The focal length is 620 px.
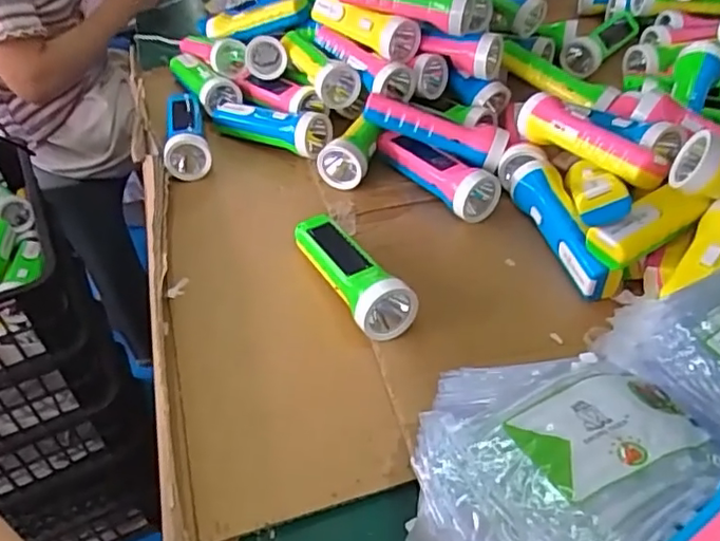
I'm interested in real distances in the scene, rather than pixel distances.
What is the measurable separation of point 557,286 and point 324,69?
1.314 ft

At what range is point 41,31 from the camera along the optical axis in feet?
3.213

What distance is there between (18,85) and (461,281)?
0.848m

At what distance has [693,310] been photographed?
0.431m

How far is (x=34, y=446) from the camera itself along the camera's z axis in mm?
939

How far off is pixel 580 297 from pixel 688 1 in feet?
1.790

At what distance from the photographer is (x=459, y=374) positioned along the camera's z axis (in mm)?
496

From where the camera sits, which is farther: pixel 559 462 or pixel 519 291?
pixel 519 291

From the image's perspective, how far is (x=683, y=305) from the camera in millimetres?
437

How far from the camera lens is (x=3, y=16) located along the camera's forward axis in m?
0.942

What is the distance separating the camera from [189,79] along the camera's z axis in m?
0.907

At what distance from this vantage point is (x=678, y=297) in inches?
17.53

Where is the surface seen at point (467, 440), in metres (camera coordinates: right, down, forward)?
(0.072, 0.114, 0.417)

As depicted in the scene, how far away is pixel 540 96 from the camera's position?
25.90 inches

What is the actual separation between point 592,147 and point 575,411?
30.2 cm

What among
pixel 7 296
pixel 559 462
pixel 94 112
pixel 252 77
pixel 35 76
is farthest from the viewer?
pixel 94 112

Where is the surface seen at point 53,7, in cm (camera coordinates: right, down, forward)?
(-52.3, -44.7, 105.8)

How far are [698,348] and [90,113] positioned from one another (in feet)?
3.534

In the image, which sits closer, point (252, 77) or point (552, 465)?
point (552, 465)

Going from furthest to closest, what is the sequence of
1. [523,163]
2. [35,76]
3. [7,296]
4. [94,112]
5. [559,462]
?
1. [94,112]
2. [35,76]
3. [7,296]
4. [523,163]
5. [559,462]

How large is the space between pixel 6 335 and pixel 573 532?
2.472ft

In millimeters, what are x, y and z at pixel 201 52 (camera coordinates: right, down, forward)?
(-236, -324, 922)
